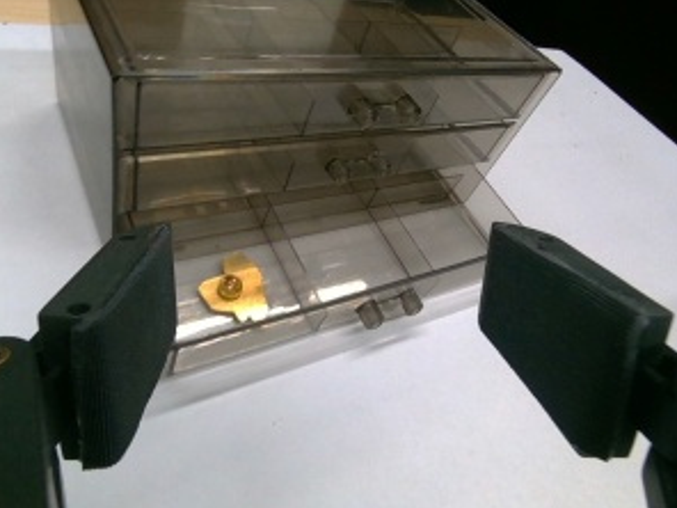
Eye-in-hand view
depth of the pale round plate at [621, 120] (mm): not visible
camera range to the bottom drawer at [316, 280] (mm): 259
